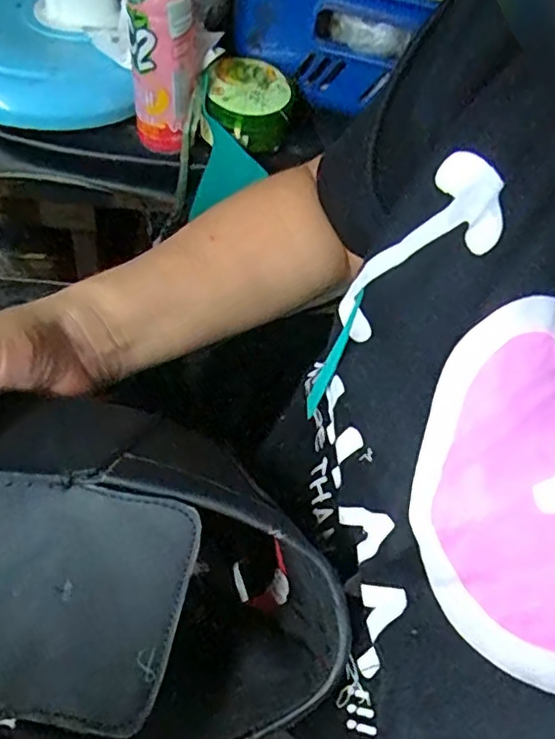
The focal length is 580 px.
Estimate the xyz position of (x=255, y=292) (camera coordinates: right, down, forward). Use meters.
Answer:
(-0.014, -0.048, 0.360)

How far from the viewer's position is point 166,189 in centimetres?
62.7

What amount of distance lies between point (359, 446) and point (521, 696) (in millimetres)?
114

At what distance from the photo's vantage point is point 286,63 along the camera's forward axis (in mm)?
626

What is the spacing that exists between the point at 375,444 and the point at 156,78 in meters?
0.451

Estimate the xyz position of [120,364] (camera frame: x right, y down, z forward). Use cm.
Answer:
(-8.6, -0.3, 31.6)

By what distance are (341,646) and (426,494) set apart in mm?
81

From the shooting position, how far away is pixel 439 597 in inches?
8.09

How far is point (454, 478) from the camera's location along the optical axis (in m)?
0.219

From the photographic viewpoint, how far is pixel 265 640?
28.5 cm

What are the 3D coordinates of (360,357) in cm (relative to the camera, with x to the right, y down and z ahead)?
(3.6, -0.5, 25.1)

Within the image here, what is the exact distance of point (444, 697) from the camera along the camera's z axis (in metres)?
0.195

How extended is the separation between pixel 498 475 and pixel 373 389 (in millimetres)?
66

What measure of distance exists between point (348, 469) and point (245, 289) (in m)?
0.141

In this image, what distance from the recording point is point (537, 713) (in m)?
0.158

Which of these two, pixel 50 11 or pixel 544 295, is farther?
pixel 50 11

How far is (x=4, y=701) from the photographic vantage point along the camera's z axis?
0.212 metres

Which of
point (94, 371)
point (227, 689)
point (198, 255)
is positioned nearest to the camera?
point (227, 689)

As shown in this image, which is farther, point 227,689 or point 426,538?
point 227,689

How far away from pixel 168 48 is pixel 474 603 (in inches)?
20.51

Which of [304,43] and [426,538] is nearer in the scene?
[426,538]

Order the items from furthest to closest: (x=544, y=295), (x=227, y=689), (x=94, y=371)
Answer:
(x=94, y=371), (x=227, y=689), (x=544, y=295)

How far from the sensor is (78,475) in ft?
0.743
